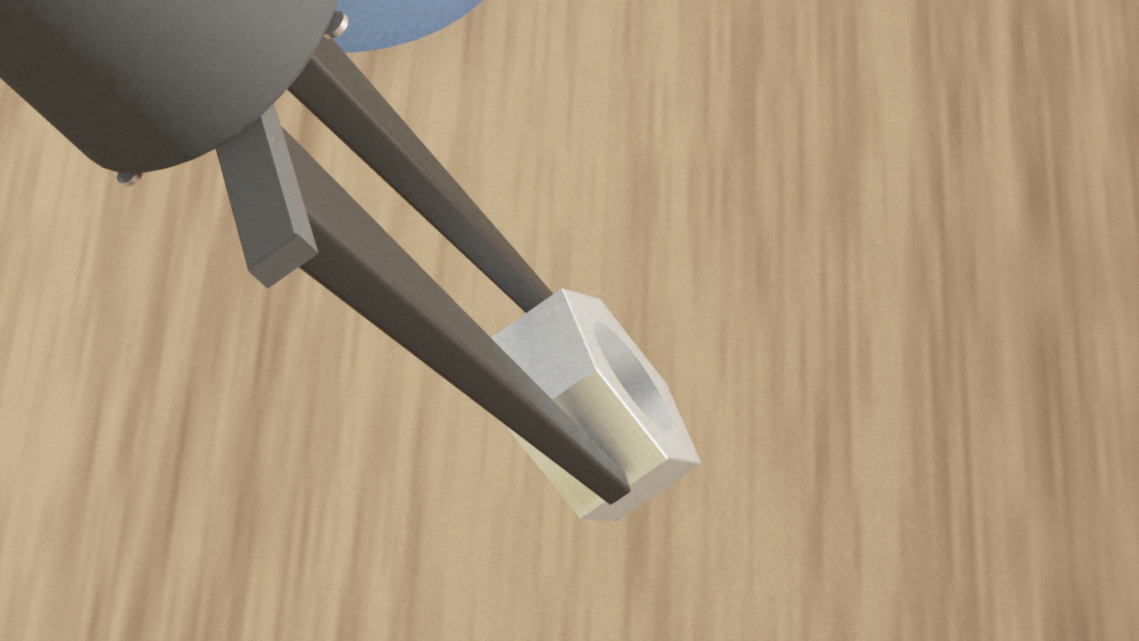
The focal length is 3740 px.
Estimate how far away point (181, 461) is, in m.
0.979
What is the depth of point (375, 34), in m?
1.087
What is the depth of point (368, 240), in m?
0.628
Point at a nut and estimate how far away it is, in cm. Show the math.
Location: (601, 399)
Edges: (523, 315), (651, 497)
Span in pixels = √((651 - 523)² + (497 - 315)²) = 223 px
Actual span ≈ 4.3 cm
Distance = focal length × actual span / span in pixels = 3740 × 4.3 / 223 = 72.1 cm
